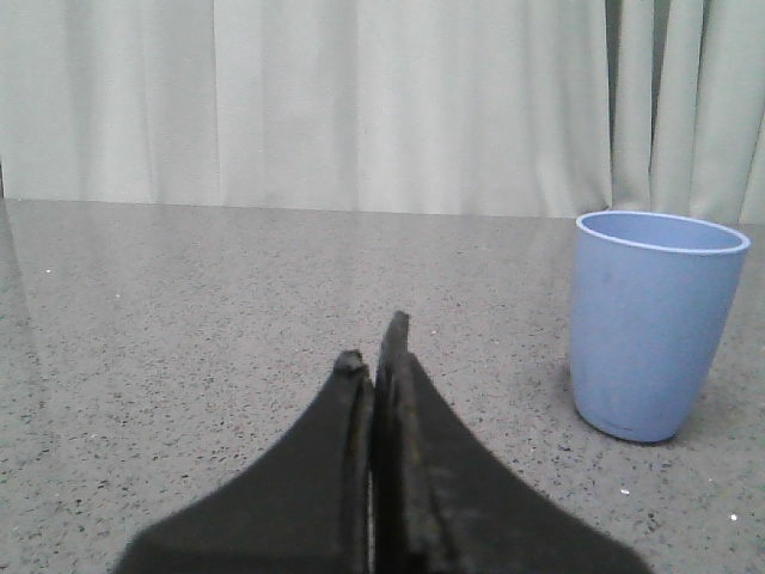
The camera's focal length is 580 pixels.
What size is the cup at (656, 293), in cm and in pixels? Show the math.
Actual span ≈ 12.1 cm
Endpoints: (640, 440), (665, 214)
Apparent span = √((665 − 640)² + (440 − 214)²) = 227 px
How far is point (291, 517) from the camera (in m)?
0.06
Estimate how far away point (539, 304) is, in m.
0.48
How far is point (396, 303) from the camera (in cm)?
47.5
